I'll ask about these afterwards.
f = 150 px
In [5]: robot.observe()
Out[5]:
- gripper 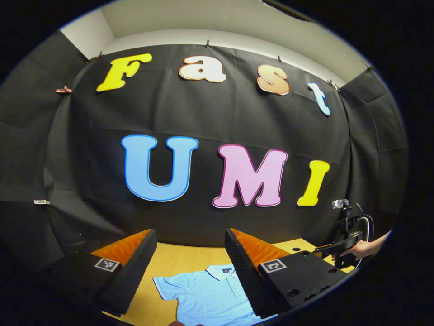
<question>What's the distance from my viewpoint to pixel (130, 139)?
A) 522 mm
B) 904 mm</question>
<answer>A</answer>
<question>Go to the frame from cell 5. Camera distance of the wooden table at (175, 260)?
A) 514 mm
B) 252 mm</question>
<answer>A</answer>
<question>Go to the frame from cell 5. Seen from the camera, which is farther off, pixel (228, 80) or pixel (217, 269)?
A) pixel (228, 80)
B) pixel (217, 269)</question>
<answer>A</answer>
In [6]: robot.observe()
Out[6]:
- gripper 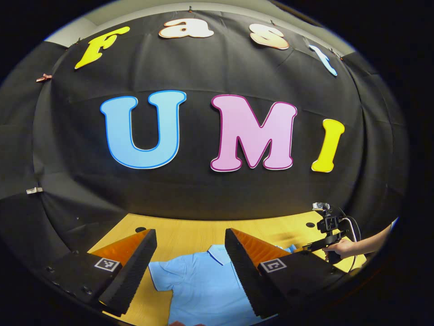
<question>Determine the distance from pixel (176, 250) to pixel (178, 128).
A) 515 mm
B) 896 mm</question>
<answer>A</answer>
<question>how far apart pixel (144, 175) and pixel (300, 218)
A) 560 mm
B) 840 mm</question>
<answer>B</answer>
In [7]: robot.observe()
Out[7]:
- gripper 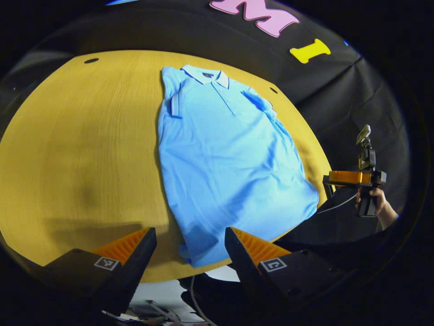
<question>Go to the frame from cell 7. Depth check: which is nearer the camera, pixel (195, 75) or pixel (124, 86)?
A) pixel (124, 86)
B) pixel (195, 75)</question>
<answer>A</answer>
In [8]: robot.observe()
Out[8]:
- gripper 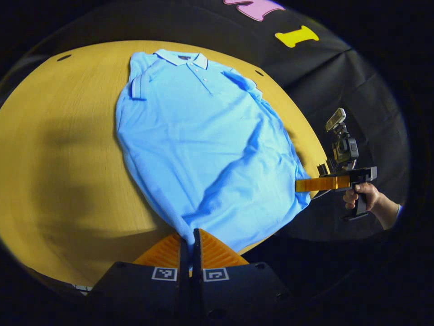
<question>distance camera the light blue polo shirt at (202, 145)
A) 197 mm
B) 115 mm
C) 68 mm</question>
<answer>A</answer>
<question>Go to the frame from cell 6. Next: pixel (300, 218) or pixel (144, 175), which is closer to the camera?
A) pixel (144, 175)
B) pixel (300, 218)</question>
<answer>A</answer>
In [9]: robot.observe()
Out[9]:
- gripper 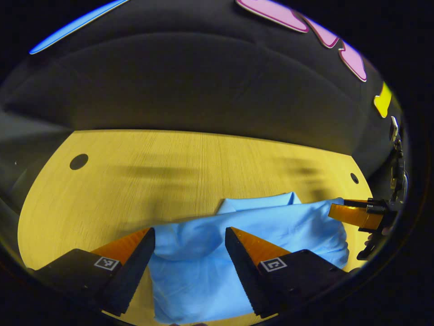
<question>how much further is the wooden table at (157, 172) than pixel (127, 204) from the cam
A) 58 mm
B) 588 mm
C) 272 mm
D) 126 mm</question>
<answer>A</answer>
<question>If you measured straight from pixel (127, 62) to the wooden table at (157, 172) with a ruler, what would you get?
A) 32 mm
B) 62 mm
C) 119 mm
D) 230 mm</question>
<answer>D</answer>
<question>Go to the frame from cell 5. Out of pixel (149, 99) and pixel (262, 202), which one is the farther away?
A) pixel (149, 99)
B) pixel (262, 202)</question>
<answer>B</answer>
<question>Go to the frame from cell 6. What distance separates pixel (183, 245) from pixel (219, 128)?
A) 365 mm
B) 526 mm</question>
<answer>B</answer>
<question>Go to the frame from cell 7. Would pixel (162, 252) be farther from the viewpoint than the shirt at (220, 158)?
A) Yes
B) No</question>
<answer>B</answer>
